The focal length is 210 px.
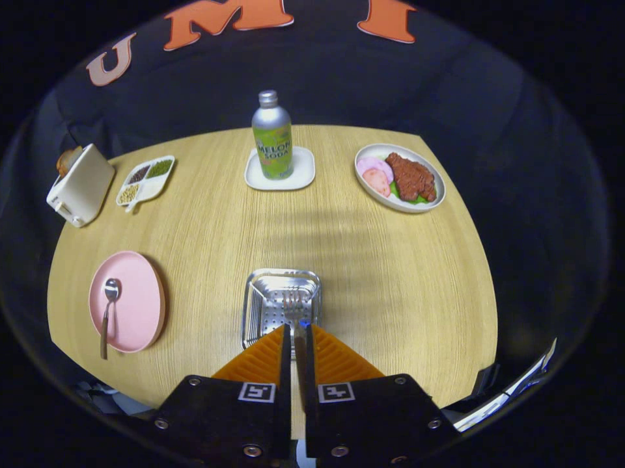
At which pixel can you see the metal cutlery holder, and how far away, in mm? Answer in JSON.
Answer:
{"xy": [261, 306], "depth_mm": 272}

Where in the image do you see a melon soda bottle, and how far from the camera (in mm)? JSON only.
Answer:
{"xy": [273, 135], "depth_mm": 292}

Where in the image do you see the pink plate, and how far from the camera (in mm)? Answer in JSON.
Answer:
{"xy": [138, 306], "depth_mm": 253}

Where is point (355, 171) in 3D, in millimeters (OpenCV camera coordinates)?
(85, -140, 398)

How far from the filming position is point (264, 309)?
270 mm

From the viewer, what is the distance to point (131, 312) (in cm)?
24.5

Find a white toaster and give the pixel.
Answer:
(80,186)

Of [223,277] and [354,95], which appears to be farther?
[354,95]

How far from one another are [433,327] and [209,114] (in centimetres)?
83.5

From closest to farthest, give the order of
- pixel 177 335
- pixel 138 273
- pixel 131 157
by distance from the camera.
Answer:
pixel 177 335, pixel 138 273, pixel 131 157

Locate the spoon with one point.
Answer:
[108,312]

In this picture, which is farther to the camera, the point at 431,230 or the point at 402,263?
the point at 431,230

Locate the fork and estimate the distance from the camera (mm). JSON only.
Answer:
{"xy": [292, 306], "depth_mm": 272}

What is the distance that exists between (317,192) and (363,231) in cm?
12.1

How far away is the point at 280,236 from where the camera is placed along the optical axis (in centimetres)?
34.0

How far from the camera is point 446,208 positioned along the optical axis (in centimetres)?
38.6

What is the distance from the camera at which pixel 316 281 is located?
28.9 cm

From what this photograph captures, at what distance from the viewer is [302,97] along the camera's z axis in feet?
1.612

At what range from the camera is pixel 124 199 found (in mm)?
358

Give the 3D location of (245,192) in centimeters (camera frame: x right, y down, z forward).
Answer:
(-12.8, -9.3, 39.1)

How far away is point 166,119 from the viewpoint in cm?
50.8

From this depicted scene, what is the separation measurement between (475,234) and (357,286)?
0.993 ft

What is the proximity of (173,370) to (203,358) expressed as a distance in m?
0.069
